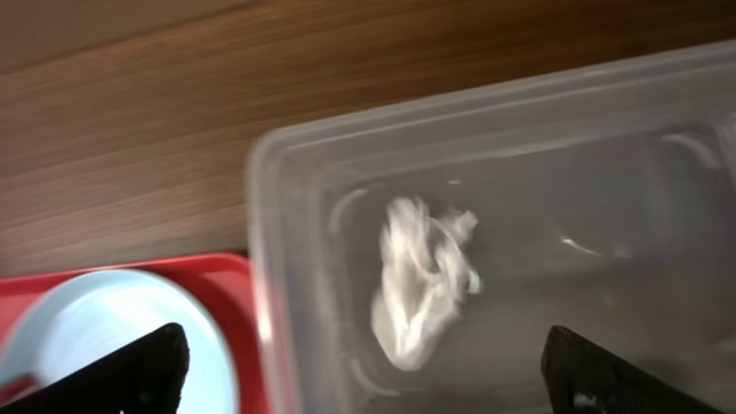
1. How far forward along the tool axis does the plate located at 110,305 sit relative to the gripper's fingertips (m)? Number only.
0.148
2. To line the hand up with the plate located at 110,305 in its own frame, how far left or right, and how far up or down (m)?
0.191 to the left; 0.112 down
